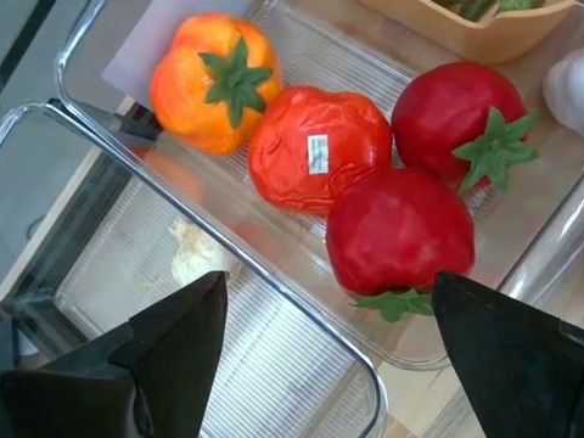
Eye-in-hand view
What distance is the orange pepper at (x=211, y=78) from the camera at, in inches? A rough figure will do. roughly 8 inches
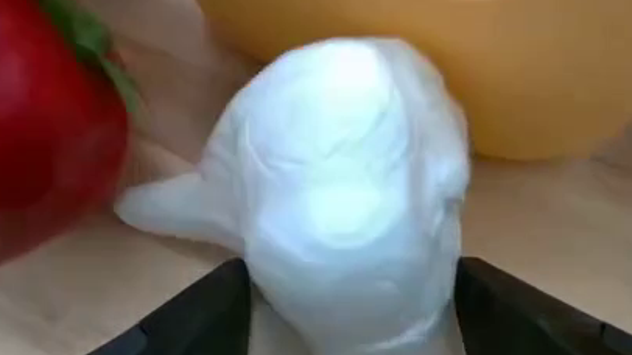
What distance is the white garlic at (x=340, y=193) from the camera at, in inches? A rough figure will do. roughly 3 inches
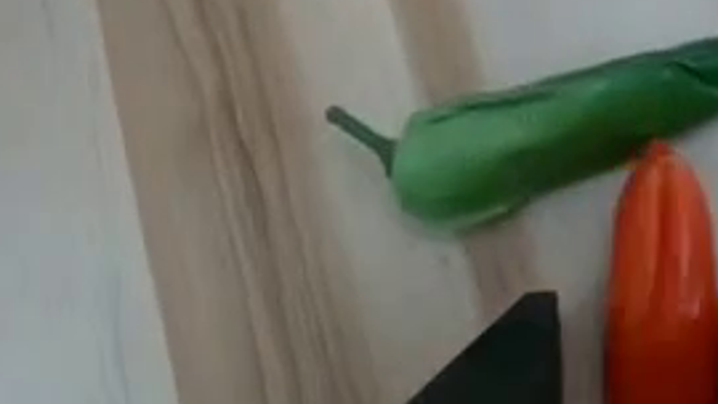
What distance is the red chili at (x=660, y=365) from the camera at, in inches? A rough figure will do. roughly 4 inches
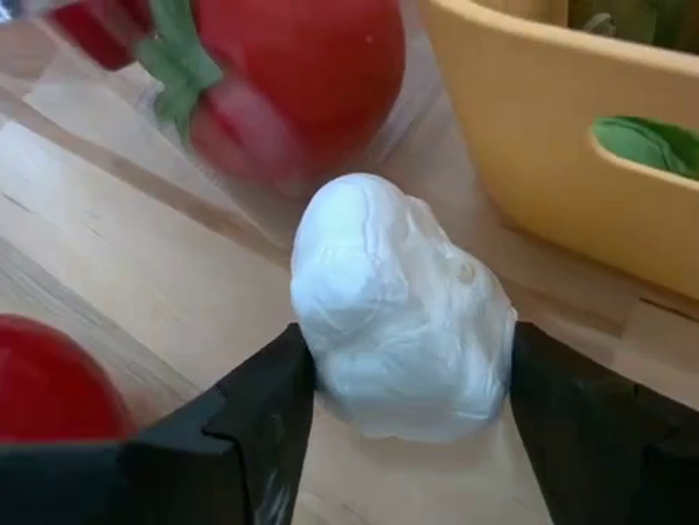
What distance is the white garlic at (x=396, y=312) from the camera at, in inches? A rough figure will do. roughly 3 inches
